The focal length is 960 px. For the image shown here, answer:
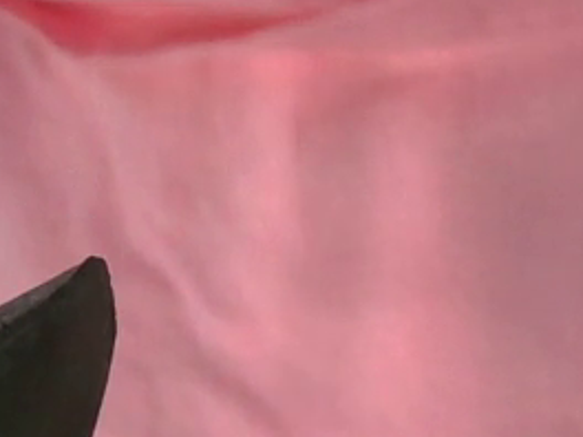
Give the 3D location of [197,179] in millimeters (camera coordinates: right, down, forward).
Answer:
(-25, -11, 275)

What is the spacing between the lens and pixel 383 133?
23.3 centimetres

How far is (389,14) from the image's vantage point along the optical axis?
221mm

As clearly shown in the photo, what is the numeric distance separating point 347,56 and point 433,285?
60 mm

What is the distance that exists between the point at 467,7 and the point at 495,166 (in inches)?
1.48

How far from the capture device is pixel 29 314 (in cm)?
12.4

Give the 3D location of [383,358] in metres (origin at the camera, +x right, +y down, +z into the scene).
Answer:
(0.023, 0.034, 0.236)

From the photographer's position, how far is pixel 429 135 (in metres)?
0.23

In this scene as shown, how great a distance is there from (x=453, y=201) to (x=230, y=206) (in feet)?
0.23

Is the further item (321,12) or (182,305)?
(182,305)

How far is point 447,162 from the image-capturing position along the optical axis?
0.22m

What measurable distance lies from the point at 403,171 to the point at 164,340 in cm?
9.5

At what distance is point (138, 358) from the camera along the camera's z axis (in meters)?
0.29

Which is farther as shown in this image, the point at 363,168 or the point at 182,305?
the point at 182,305

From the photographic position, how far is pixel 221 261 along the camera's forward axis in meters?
0.27

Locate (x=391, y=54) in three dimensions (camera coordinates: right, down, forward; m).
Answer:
(0.025, -0.040, 0.228)

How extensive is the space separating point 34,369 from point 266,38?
0.14 metres

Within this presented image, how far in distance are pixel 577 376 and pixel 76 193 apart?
0.563 feet

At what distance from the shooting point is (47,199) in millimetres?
318

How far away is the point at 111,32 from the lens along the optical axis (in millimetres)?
280
